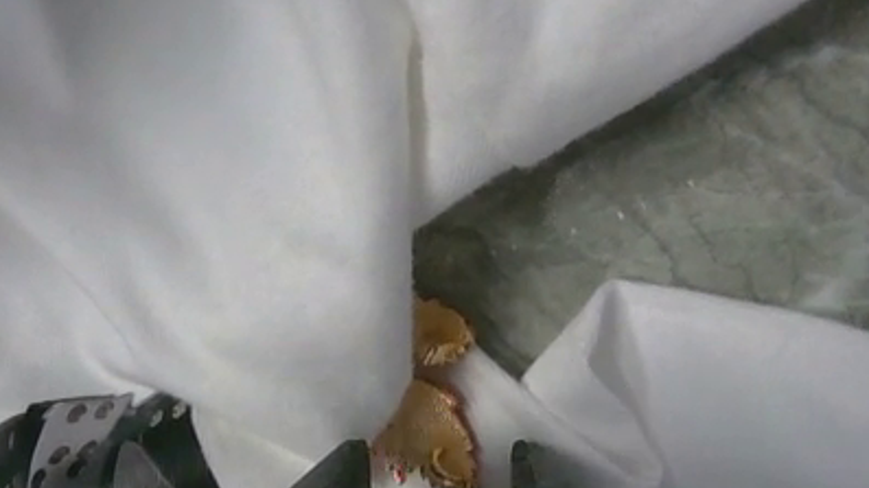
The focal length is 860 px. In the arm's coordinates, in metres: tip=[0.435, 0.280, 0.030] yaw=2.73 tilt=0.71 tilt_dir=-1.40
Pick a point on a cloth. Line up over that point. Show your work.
Cloth: pixel (200, 64)
Where the gripper would land: (446, 453)
Offset right in the picture ≈ -0.035 m
Offset up in the picture ≈ 0.065 m
Picture right, in the arm's axes = (cos(yaw), sin(yaw)) = (cos(2.73), sin(2.73)) = (-0.916, 0.400)
Picture up, in the arm's axes = (-sin(yaw), cos(yaw)) = (-0.400, -0.916)
Move = offset right × picture right + offset up × picture up = -0.035 × (-0.916, 0.400) + 0.065 × (-0.400, -0.916) = (0.006, -0.074) m
New position = tip + move = (0.435, 0.280) + (0.006, -0.074) = (0.441, 0.206) m
Distance to move = √(0.006² + (-0.074)²) = 0.074 m
Already lined up (within 0.02 m)? 0.074 ≥ 0.02, so no
